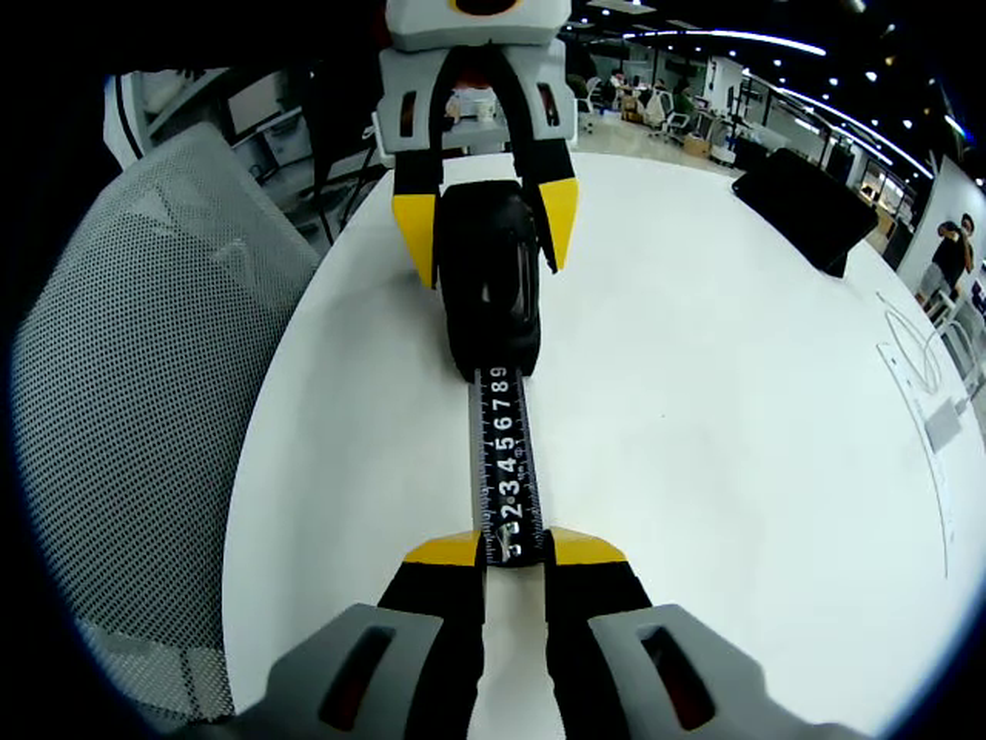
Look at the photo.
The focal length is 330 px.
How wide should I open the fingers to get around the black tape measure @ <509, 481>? Somewhere near 2.3 centimetres.
